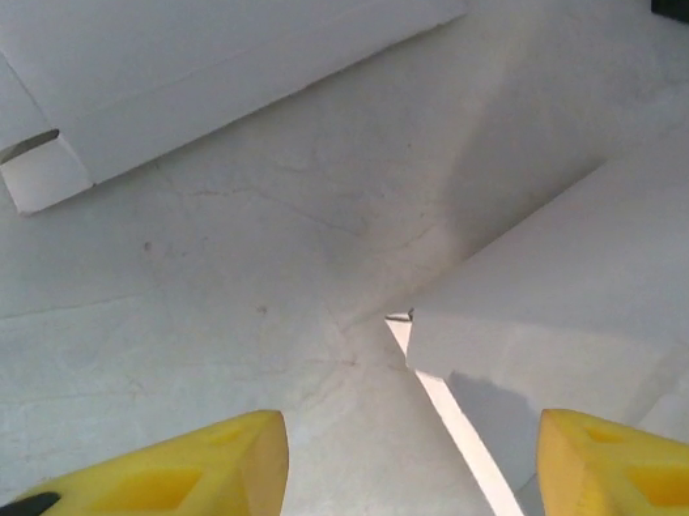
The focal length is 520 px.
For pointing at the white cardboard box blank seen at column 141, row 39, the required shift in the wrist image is up.
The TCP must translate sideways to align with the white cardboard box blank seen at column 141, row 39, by 5 inches left.
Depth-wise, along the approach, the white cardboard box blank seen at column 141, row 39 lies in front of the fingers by 7 inches.
